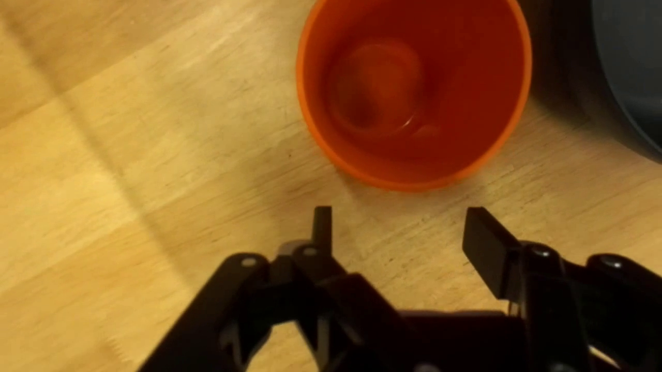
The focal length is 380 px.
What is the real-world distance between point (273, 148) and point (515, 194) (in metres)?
0.14

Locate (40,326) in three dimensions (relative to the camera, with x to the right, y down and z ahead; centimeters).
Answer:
(-17.3, 8.2, 22.4)

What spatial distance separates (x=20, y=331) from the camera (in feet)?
0.74

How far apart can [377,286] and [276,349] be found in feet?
0.24

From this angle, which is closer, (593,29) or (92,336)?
(593,29)

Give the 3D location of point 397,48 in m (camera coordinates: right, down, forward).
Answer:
(0.034, -0.072, 0.196)

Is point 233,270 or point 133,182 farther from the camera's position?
point 133,182

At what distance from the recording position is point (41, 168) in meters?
0.21

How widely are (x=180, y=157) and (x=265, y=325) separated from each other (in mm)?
126

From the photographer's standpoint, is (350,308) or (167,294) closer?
(350,308)

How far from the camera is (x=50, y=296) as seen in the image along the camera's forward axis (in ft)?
0.72

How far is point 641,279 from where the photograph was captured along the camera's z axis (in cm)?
10.7

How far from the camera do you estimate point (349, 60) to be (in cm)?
19.8

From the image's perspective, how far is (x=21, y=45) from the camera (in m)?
0.20

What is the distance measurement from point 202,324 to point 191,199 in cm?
13.5

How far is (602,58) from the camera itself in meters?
0.14

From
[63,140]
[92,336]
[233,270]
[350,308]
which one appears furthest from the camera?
[92,336]

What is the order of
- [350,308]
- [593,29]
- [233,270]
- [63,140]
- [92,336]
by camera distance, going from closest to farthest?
[350,308]
[233,270]
[593,29]
[63,140]
[92,336]

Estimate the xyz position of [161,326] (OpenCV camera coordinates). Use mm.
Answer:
(-102, 83, 226)

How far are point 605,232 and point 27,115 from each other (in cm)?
32.8

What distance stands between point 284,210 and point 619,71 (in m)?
0.20

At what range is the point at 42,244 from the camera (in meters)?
0.21

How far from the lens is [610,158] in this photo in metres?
0.21
